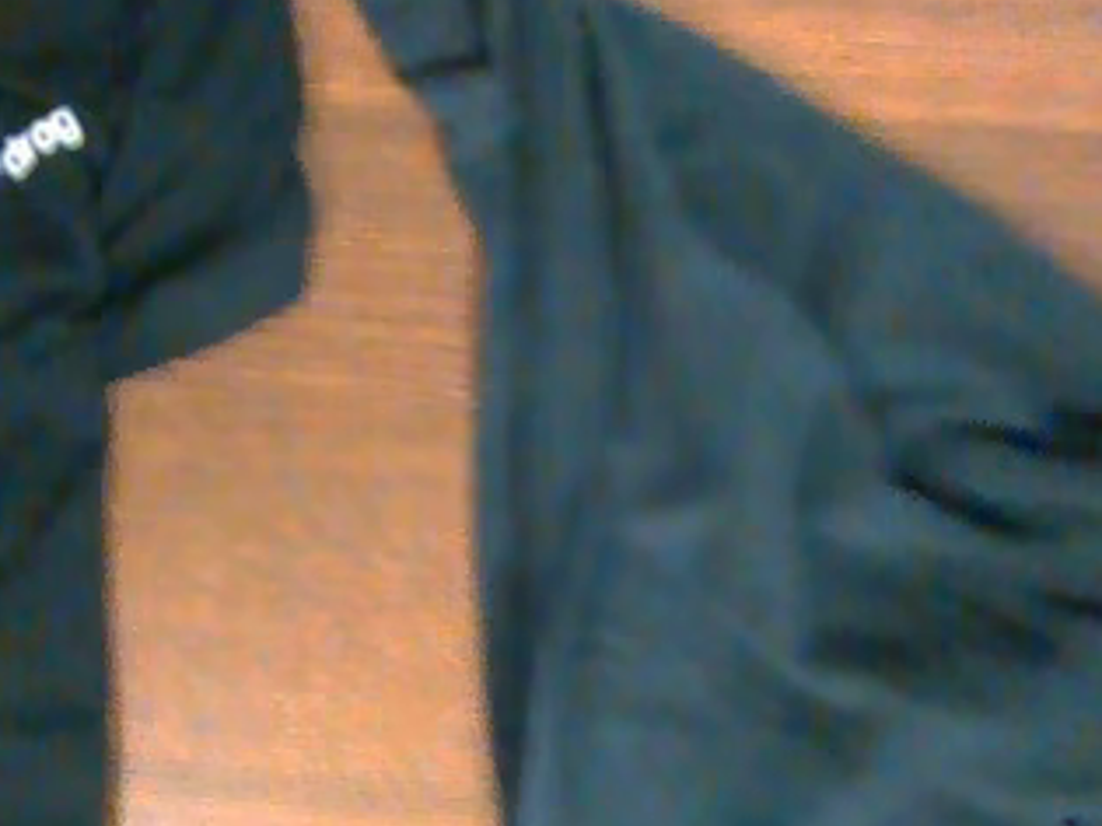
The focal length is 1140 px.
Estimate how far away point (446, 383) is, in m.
0.39
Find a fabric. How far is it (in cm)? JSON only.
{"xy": [932, 589], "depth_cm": 37.1}
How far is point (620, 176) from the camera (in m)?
0.38
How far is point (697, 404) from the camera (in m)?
0.38
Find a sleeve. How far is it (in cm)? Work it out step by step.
Location: (201, 208)
Endpoints: (128, 123), (300, 119)
Size in pixels = √((300 - 128)² + (123 - 119)²) = 172 px
Actual size ≈ 5.7 cm
Depth = focal length × actual size / size in pixels = 1140 × 5.7 / 172 = 37.8 cm
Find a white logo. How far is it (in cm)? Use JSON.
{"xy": [54, 134], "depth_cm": 38.0}
